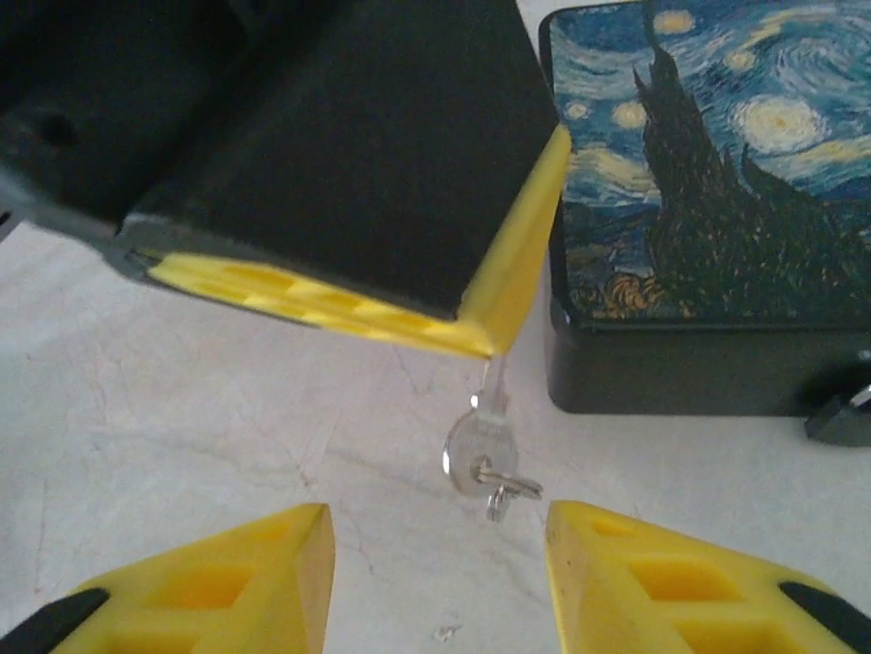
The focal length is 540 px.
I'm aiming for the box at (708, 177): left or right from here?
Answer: Right.
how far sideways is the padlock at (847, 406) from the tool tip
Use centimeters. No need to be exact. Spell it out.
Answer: Right: fifteen centimetres.
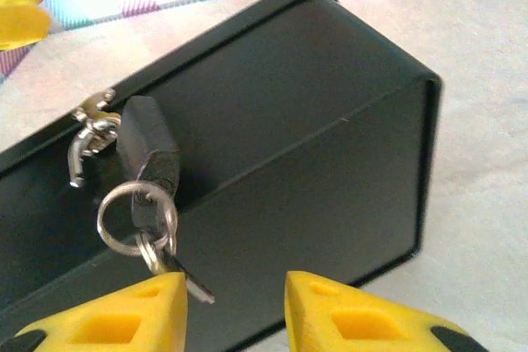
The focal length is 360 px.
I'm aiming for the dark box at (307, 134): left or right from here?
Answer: Right.
